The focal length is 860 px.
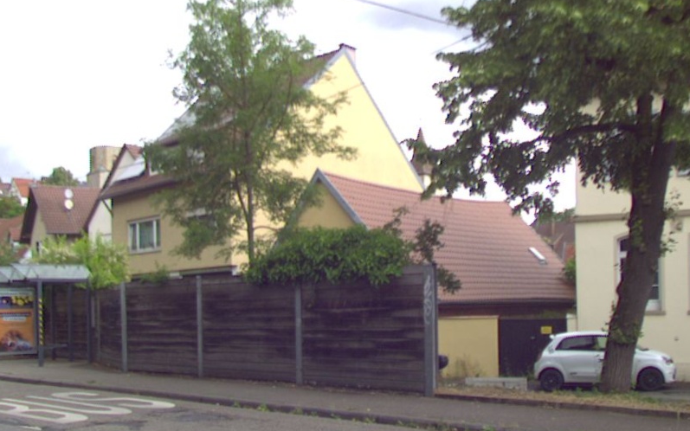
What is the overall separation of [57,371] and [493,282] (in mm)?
16585

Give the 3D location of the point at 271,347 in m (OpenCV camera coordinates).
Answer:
(-1.40, 2.42, 16.14)

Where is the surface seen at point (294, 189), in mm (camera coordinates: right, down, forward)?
(-1060, -502, 18268)

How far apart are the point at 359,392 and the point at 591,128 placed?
19.9 feet

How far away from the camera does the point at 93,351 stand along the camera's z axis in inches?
916

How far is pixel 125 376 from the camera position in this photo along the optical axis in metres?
18.4

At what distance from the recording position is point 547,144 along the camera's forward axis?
1818 centimetres

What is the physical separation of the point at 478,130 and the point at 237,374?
6453 millimetres

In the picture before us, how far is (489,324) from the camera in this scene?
2639 cm

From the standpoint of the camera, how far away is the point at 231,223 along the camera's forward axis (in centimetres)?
1728

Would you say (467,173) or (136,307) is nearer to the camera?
(467,173)

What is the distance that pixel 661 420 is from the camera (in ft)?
34.2

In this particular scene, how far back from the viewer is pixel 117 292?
20408mm

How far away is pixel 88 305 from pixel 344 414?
13.3 m

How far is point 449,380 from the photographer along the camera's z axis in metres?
14.4

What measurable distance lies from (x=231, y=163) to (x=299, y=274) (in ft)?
10.5

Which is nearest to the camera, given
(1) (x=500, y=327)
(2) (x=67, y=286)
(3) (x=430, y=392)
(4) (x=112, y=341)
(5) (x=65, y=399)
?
(3) (x=430, y=392)

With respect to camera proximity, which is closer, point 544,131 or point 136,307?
point 544,131

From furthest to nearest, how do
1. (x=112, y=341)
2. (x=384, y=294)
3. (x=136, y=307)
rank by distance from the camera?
1. (x=112, y=341)
2. (x=136, y=307)
3. (x=384, y=294)

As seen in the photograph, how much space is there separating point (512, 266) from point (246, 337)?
19844 mm

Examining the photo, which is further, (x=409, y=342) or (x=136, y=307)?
(x=136, y=307)

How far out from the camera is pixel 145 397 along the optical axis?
15.1m

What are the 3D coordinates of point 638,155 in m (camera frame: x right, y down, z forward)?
(4.93, -0.95, 14.96)
